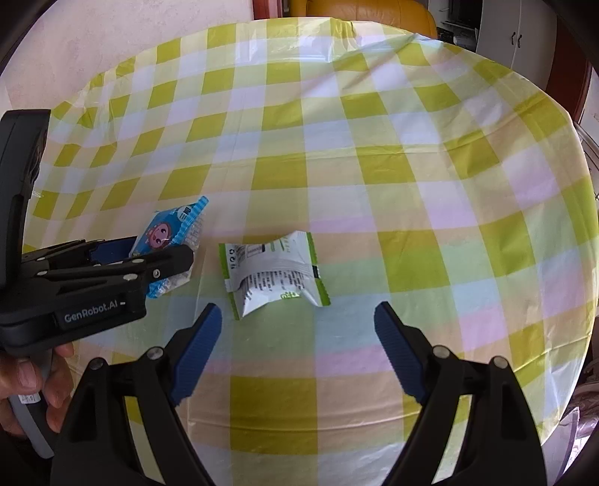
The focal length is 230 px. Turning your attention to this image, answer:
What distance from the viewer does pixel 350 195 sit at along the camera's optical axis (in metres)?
0.210

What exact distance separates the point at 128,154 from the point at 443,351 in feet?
1.460

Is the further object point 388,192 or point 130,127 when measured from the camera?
point 130,127

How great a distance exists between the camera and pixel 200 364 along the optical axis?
0.258ft

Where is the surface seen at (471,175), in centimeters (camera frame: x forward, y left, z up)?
(19.2, -19.0, 7.8)

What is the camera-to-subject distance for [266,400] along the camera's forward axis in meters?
0.122

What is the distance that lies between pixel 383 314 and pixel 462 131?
25.4 centimetres

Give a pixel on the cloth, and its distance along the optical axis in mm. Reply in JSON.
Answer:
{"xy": [374, 150], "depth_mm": 233}

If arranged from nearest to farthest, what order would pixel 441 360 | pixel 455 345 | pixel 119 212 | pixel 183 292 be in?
1. pixel 441 360
2. pixel 455 345
3. pixel 183 292
4. pixel 119 212

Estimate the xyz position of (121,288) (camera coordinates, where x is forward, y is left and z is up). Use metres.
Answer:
(0.076, 0.076, -0.018)

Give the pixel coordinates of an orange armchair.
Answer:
(356, 7)

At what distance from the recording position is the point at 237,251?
0.539 feet

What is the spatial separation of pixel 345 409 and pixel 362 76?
1.303ft

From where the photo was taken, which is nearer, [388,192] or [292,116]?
[388,192]

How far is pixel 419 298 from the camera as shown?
0.154 meters

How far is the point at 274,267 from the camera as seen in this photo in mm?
141

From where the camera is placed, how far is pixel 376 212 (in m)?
0.198

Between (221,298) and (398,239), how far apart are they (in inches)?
5.91

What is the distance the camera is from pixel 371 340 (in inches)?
5.56
